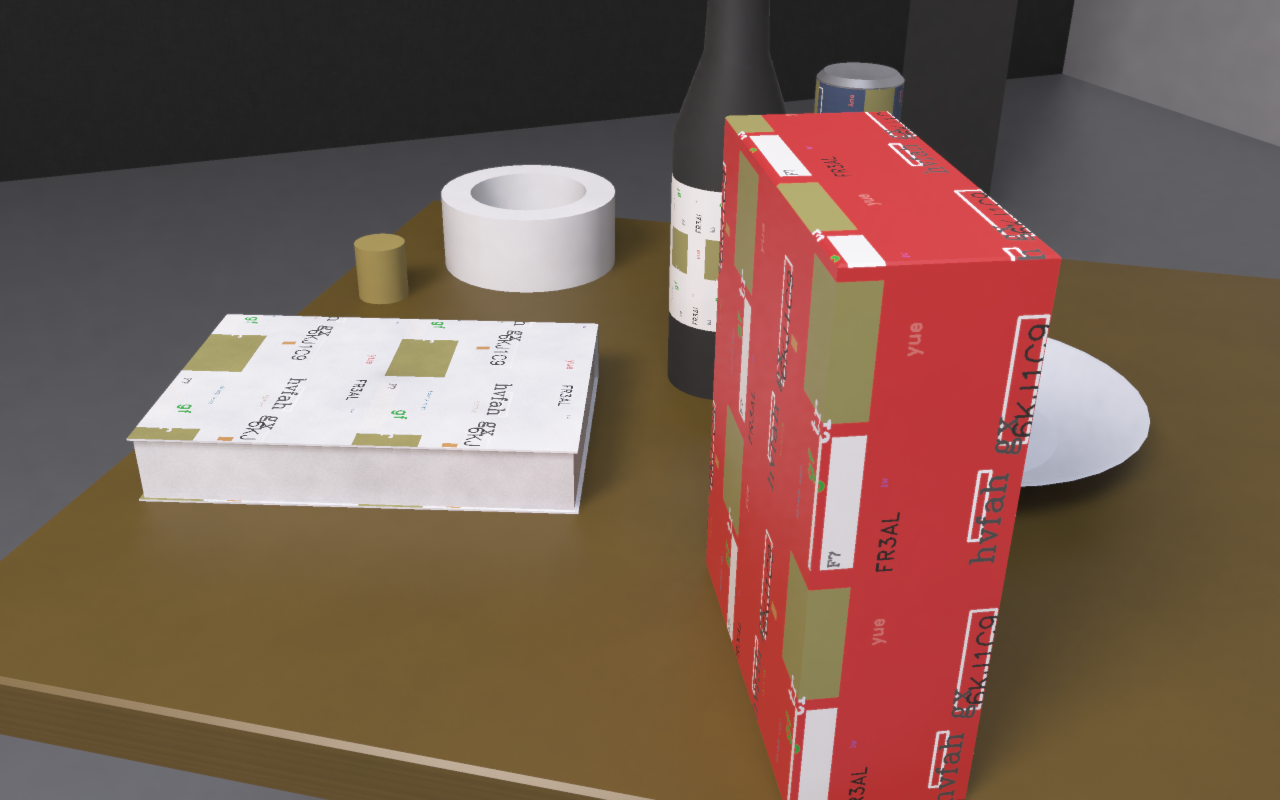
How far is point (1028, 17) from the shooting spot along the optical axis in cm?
417.8

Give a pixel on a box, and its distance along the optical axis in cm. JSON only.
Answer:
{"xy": [867, 445], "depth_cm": 34.8}

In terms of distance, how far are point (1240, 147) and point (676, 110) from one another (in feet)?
5.31

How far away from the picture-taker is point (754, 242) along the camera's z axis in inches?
16.28

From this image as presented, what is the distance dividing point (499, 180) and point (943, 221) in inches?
21.40

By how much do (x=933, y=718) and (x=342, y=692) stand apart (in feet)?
0.70

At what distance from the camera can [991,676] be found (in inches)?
18.72

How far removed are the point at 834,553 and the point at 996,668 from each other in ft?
0.50

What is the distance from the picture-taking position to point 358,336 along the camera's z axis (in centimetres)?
66.0

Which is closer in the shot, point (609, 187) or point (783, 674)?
point (783, 674)

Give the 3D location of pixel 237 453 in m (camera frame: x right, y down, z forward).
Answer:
(-0.181, 0.024, 0.565)

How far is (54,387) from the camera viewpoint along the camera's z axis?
218.3cm

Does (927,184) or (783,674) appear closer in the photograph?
(927,184)

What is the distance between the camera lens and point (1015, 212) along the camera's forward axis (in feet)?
10.01

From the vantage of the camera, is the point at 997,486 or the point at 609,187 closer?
the point at 997,486

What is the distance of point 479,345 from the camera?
65.2 centimetres

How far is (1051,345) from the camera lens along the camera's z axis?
0.68 metres

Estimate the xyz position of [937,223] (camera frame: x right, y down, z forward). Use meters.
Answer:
(0.083, -0.049, 0.350)
